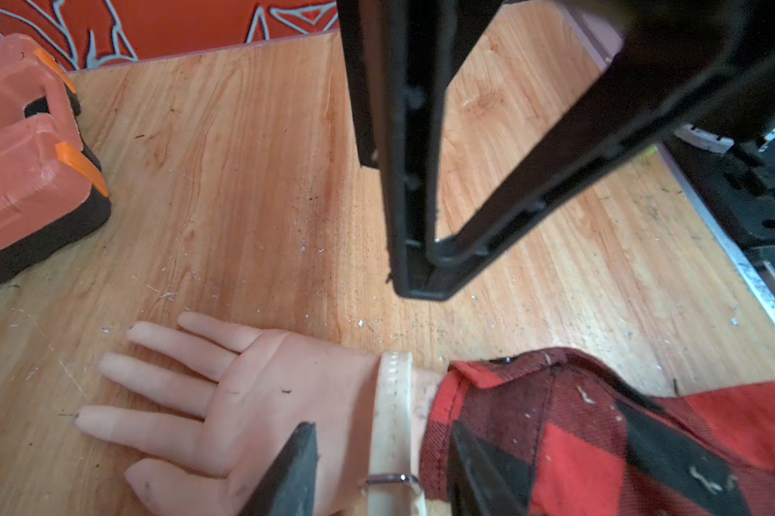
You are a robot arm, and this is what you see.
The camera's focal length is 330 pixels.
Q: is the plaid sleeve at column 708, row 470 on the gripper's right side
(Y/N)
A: Y
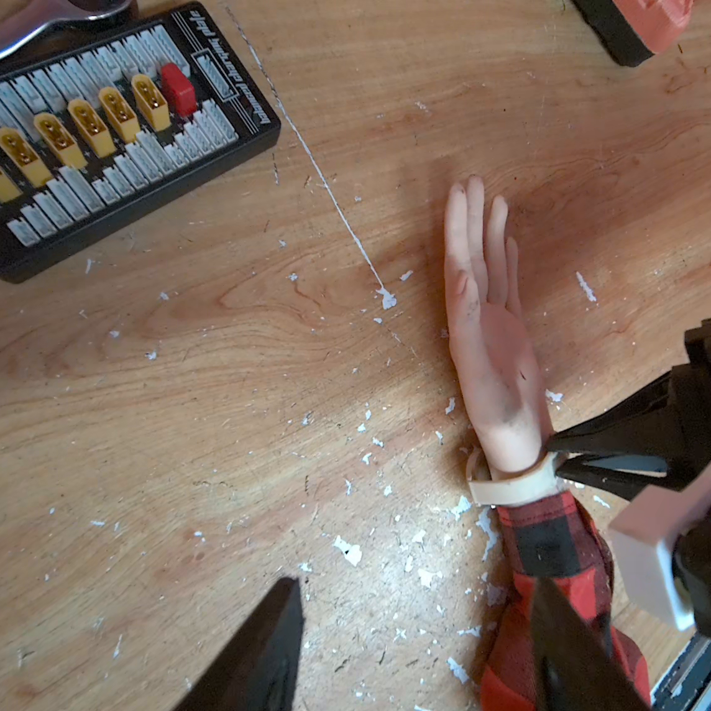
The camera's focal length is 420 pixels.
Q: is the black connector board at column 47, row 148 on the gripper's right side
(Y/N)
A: N
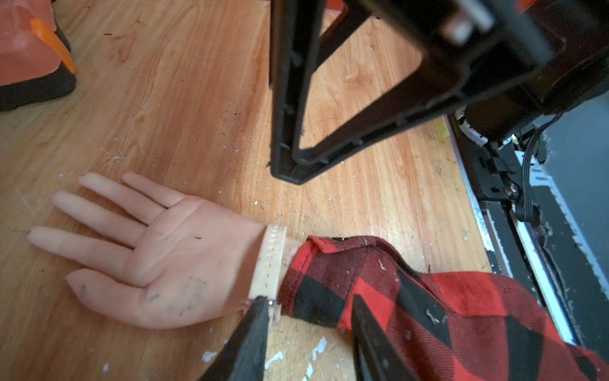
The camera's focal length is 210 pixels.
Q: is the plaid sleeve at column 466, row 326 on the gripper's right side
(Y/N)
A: Y
